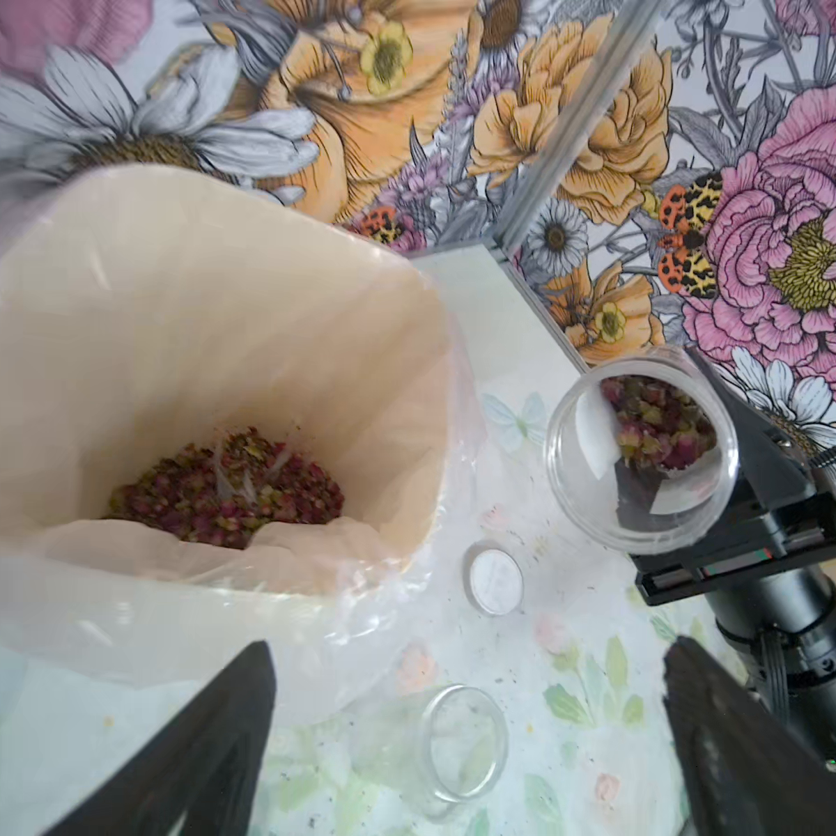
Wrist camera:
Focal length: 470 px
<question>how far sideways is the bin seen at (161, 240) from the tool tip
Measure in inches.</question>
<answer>My estimate is 7 inches to the left.</answer>
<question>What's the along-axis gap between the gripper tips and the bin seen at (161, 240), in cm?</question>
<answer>22 centimetres in the pointing direction.</answer>
